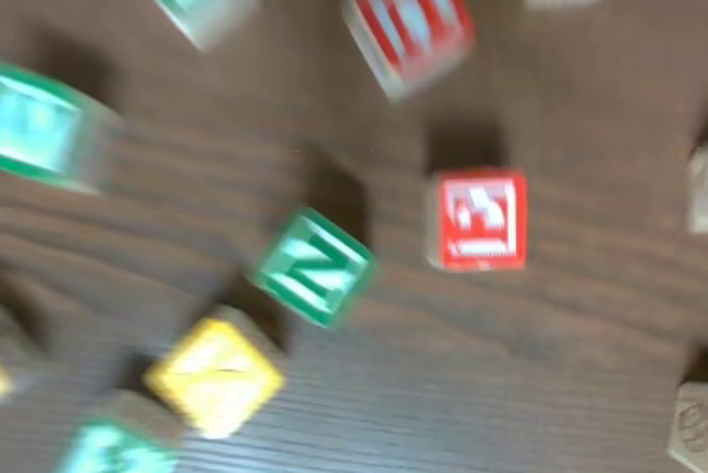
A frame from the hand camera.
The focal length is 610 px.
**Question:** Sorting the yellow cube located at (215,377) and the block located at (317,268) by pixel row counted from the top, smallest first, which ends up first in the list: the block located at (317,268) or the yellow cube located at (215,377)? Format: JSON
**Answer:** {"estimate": "the block"}

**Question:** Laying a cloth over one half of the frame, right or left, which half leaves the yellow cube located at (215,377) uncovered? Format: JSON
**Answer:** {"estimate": "right"}

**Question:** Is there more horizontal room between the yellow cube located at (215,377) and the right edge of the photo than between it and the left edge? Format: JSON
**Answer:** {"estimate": "yes"}

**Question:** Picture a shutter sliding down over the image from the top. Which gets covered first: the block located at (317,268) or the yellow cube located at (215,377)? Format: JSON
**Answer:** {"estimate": "the block"}

